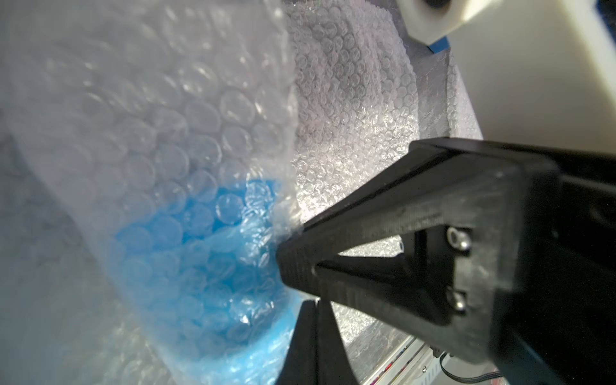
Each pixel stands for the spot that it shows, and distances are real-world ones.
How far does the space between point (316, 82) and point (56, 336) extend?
0.23 meters

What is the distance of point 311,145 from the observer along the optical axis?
189mm

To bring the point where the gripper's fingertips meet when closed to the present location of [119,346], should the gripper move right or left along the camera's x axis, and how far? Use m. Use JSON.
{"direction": "left", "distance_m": 0.118}

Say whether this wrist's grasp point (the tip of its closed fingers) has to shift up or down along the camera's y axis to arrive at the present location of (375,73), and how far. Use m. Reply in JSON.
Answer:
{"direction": "up", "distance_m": 0.161}

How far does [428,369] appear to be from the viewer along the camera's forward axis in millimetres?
362

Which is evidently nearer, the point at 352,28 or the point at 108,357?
the point at 108,357

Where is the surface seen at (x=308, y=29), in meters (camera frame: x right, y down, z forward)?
(-0.002, -0.122, 0.174)

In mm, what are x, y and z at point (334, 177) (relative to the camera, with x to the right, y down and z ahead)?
(23, -11, 207)

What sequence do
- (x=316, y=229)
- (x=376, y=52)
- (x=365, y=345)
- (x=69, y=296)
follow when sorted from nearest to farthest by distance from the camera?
(x=316, y=229) < (x=69, y=296) < (x=376, y=52) < (x=365, y=345)

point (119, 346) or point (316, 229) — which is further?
point (119, 346)

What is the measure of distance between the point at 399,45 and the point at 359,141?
0.365 ft

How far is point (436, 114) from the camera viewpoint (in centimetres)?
28.6

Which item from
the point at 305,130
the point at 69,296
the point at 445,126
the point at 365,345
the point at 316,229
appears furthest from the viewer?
the point at 445,126

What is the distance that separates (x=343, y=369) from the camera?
60 millimetres

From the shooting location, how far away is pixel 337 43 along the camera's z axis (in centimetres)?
19.0

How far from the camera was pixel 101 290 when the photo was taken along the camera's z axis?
0.12 m

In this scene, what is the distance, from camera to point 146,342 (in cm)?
14.0

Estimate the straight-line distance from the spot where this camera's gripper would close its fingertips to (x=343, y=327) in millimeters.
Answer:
170

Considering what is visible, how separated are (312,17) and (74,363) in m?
0.27

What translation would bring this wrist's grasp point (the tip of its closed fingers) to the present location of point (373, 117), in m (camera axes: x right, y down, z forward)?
(0.065, -0.121, 0.129)

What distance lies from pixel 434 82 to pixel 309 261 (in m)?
0.29

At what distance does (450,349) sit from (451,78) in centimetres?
31.9

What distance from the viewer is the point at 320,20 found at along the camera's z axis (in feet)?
0.59

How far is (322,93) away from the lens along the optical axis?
0.19 m

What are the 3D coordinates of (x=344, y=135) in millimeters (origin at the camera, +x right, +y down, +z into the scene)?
(32, -49, 207)

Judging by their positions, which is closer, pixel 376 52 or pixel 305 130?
pixel 305 130
